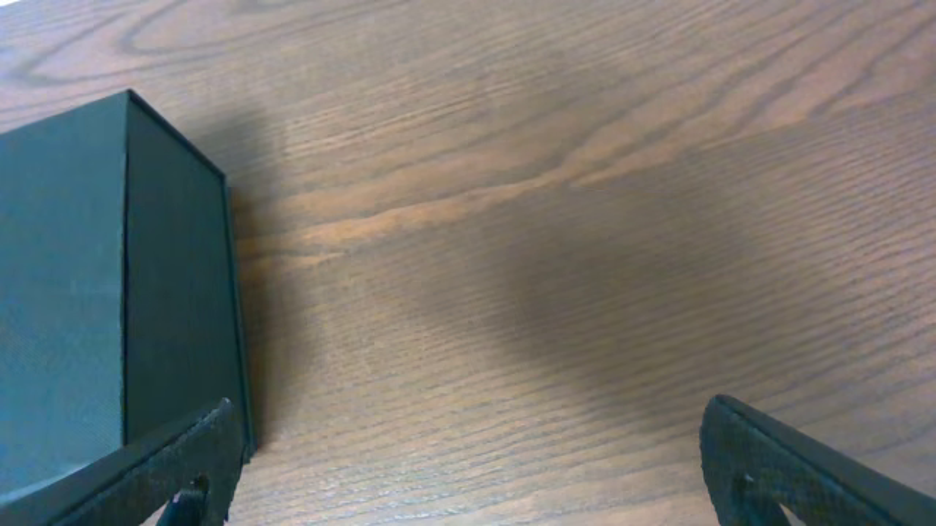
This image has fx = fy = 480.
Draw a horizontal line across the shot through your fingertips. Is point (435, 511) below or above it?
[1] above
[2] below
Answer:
2
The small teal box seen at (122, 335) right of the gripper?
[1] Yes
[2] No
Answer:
2
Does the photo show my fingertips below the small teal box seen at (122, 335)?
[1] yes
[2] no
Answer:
1
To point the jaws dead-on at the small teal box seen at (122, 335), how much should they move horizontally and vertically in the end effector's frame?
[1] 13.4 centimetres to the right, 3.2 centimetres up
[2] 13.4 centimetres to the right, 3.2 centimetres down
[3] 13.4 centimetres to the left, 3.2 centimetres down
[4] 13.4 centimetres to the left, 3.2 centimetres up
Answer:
3
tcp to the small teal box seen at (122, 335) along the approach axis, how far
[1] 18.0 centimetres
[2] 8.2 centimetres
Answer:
2
